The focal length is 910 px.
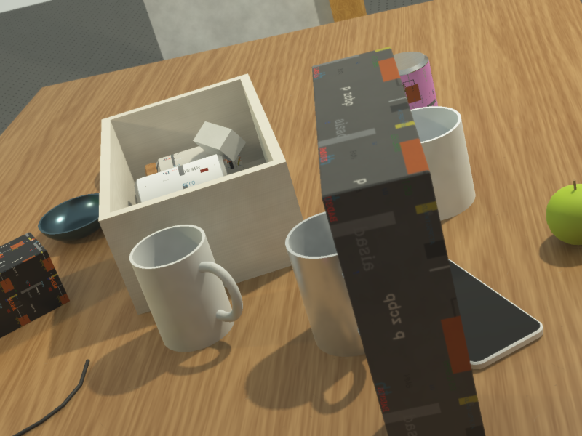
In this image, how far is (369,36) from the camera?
1.57m

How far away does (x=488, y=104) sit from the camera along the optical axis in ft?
3.98

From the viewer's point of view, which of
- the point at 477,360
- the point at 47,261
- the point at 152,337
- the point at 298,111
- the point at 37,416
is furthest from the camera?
the point at 298,111

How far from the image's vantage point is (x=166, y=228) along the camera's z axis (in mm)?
918

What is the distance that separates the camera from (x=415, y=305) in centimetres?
47.7

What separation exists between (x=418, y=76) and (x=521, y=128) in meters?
0.16

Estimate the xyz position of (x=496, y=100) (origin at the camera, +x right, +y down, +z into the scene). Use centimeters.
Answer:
(27.3, -15.6, 121.6)

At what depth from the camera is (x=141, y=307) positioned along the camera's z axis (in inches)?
38.64

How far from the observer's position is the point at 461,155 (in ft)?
3.19

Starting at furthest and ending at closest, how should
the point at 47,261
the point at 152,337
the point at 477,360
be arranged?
the point at 47,261 → the point at 152,337 → the point at 477,360

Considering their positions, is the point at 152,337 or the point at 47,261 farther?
the point at 47,261

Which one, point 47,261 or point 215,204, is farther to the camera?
point 47,261

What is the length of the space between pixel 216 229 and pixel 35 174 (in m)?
0.57

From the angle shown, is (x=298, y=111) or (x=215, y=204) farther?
(x=298, y=111)

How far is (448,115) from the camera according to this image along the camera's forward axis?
100.5 centimetres

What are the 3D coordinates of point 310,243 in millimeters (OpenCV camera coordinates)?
(18, 23, 851)

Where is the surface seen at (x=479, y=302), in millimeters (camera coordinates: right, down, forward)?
(172, 77, 834)

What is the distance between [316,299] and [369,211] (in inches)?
14.37

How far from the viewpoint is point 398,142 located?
0.47 m

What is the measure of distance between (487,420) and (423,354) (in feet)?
0.83

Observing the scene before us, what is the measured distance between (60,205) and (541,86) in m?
0.66

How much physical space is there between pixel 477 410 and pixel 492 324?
0.983ft

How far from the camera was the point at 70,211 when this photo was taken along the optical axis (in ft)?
4.03
